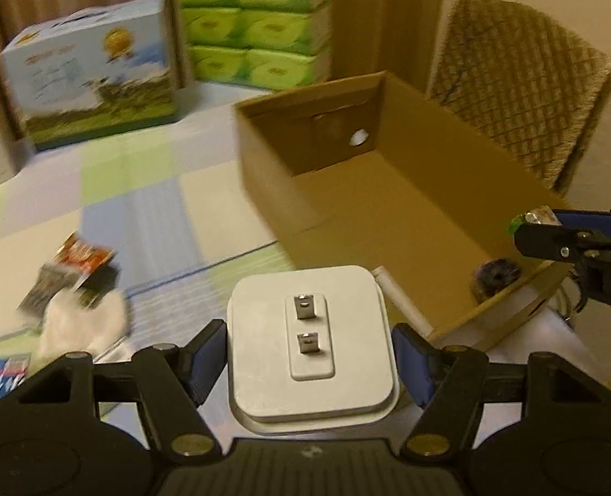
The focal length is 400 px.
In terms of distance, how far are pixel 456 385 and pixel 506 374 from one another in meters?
0.017

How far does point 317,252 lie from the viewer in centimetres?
35.1

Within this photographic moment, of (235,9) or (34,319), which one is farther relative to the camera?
(235,9)

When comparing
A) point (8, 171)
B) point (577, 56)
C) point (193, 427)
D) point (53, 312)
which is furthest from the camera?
point (577, 56)

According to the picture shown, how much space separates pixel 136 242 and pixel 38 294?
0.141 meters

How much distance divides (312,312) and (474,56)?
91.8cm

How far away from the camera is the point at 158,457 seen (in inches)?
2.34

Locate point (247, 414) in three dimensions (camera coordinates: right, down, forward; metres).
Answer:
(-0.019, 0.055, 0.123)

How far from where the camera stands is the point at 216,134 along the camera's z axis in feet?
2.070

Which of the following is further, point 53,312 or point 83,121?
point 83,121

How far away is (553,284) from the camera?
0.335 metres

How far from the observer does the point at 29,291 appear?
1.250 ft

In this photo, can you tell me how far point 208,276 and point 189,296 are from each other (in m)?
0.032

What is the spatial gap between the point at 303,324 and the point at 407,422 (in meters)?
0.235

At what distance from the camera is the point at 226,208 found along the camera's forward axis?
0.515 metres

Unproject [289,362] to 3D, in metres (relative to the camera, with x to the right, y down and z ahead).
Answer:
(-0.005, 0.038, 0.131)

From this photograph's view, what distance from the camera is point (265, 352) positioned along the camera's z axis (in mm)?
134

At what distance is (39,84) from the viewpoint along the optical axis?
1.686 feet

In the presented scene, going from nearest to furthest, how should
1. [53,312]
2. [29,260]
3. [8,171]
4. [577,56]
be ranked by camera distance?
1. [53,312]
2. [29,260]
3. [8,171]
4. [577,56]

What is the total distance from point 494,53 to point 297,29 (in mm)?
475

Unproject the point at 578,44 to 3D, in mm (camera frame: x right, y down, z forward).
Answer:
(533, -392, 578)

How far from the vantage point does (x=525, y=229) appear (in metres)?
0.206

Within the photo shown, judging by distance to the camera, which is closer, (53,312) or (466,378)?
(466,378)
